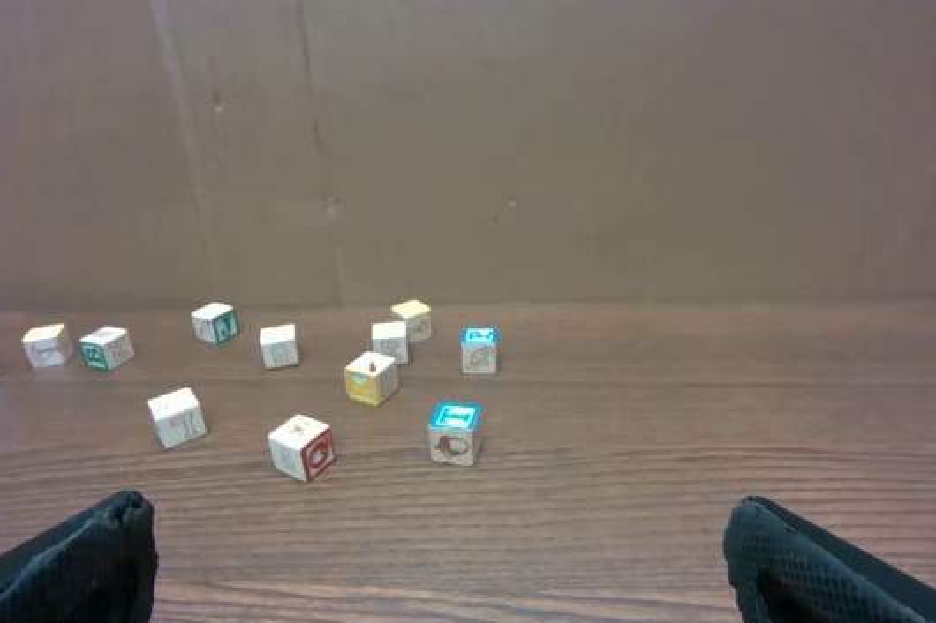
### If motion from the bee cube seen at (x=452, y=435)'s position to the wooden cube seen at (x=301, y=442)'s position continued one more equal step, would it end up to the right or left of the wooden cube seen at (x=301, y=442)? Return JSON.
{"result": "left"}

### Slicing the image top to bottom at a point between the bee cube seen at (x=452, y=435) and the wooden cube seen at (x=301, y=442), would the bee cube seen at (x=452, y=435) be in the left or right half? Return JSON.
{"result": "right"}

